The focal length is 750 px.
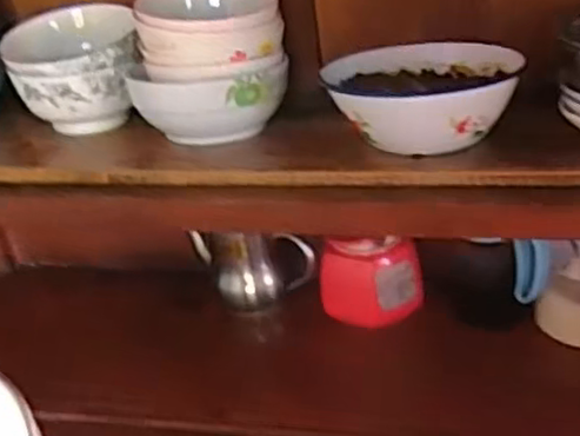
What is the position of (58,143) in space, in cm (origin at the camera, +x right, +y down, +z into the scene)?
(-23.8, -7.8, 81.3)

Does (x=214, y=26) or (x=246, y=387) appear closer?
(x=214, y=26)

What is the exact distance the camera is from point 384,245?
80.9 centimetres

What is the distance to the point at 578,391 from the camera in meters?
0.767

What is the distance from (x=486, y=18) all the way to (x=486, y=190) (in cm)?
21.2

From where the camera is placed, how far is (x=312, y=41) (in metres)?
0.807

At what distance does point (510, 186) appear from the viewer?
23.75 inches

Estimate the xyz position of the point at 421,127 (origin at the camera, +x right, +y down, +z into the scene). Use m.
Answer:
(0.113, -0.077, 0.628)

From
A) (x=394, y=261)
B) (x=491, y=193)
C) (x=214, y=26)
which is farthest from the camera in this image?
(x=394, y=261)

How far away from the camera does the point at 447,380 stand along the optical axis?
856mm

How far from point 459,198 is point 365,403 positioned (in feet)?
1.137

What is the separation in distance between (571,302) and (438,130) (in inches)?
10.97

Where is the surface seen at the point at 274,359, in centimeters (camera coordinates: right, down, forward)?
(-1.7, 17.5, 93.2)

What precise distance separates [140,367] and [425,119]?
49.8 centimetres

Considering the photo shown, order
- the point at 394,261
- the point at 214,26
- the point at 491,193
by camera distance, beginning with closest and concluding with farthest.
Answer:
1. the point at 491,193
2. the point at 214,26
3. the point at 394,261

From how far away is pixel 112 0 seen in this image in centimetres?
87.3

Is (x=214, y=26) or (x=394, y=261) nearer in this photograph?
(x=214, y=26)

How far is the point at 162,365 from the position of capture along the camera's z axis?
0.929 m

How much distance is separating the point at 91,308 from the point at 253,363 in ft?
0.750

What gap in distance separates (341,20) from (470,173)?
0.877 ft

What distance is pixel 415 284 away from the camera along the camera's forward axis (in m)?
0.835

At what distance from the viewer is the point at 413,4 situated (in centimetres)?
75.6
